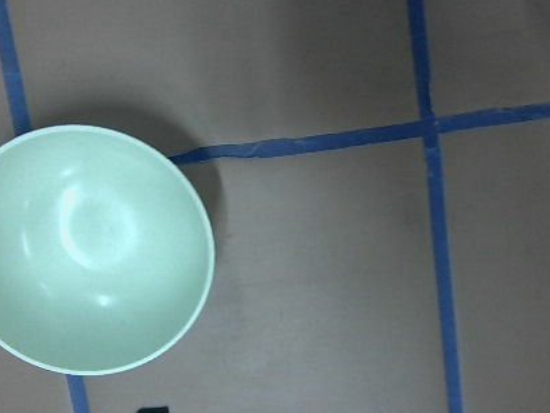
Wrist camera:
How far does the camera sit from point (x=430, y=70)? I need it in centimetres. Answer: 37.4 centimetres
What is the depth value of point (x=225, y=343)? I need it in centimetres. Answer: 40.6 centimetres
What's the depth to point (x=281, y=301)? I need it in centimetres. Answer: 40.1 centimetres
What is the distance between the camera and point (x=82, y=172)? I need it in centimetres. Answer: 36.9 centimetres
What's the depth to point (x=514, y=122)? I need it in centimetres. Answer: 38.2 centimetres
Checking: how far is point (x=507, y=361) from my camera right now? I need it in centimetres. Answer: 41.4 centimetres
